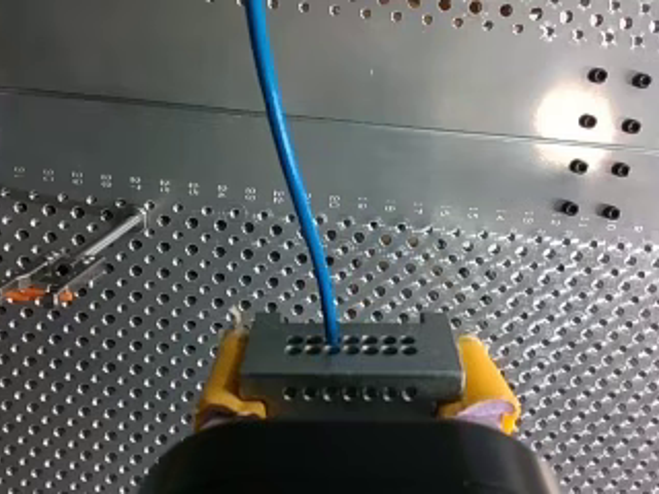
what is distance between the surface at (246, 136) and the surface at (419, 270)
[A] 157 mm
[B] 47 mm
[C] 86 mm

A

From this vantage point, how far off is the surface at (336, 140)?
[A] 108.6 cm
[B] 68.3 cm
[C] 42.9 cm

C

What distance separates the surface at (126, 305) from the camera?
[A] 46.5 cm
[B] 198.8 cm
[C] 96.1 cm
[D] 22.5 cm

A

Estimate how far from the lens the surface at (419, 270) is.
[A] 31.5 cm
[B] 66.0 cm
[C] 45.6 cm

C

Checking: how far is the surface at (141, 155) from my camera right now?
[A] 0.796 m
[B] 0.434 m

B

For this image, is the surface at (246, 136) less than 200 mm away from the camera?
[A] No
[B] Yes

A

